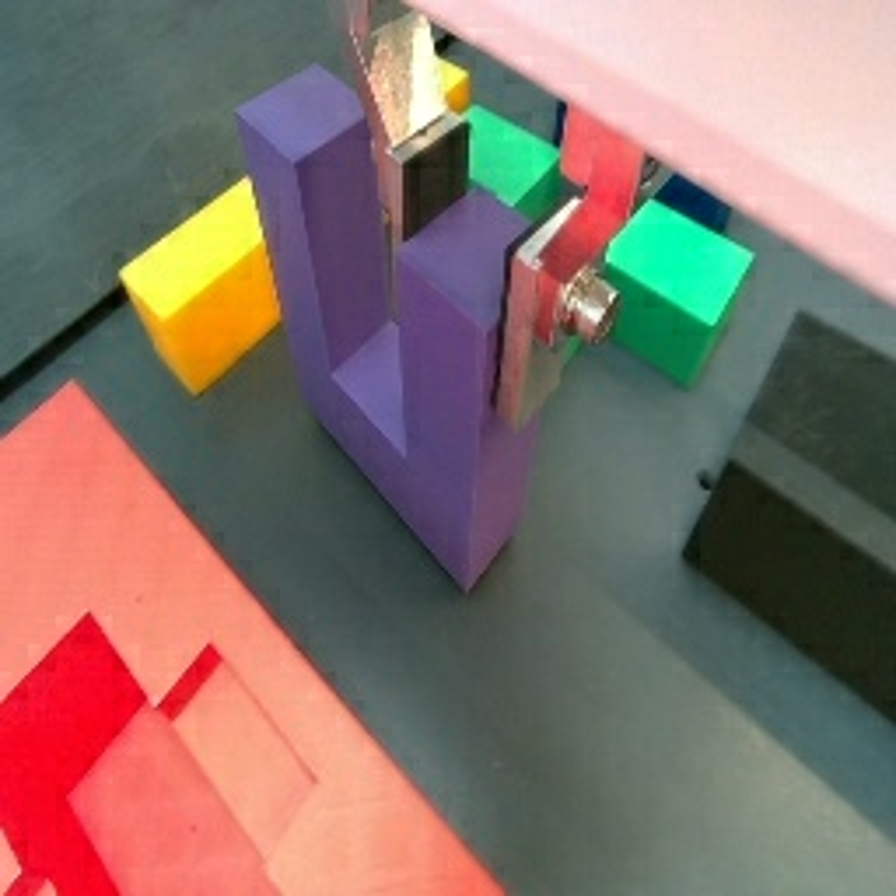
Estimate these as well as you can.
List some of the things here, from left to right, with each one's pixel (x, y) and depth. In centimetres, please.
red board: [92, 540]; 15.6 cm
yellow block: [204, 295]; 23.4 cm
black block: [435, 162]; 14.1 cm
yellow block: [456, 82]; 30.8 cm
green block: [509, 162]; 28.1 cm
green block: [677, 278]; 23.8 cm
blue block: [677, 194]; 28.3 cm
black block: [799, 519]; 16.5 cm

